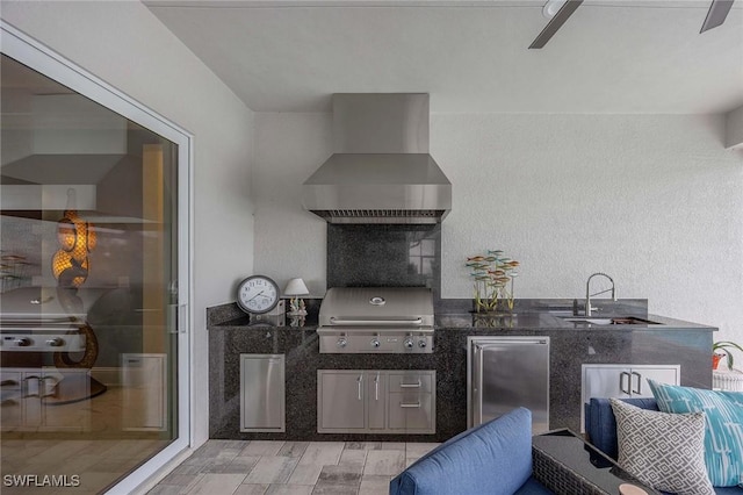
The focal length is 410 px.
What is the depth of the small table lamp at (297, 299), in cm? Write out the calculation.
Edge pixels: (296, 277), (296, 316)
True size: about 32.9 cm
Apparent size = 316 - 277 = 39 px
Depth = focal length * true size / apparent size = 410 * 32.9 / 39 = 345.9 cm
